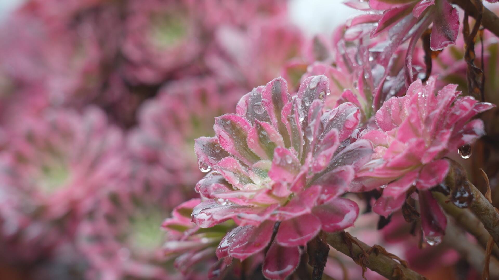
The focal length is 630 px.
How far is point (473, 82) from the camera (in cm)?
43.3
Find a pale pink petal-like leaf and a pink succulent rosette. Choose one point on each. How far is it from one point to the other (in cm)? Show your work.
Pale pink petal-like leaf: at (294, 123), depth: about 40.7 cm
Pink succulent rosette: at (280, 173), depth: about 37.2 cm
Difference in the image plane: about 3.2 cm
Depth difference = 40.7 - 37.2 = 3.5 cm
Total distance = sqrt(difference in the image plane^2 + depth difference^2) = sqrt(3.2^2 + 3.5^2) = 4.7 cm
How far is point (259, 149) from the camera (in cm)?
41.7
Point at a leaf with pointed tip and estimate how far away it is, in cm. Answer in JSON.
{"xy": [276, 102], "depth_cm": 41.2}
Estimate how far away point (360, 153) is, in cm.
36.8
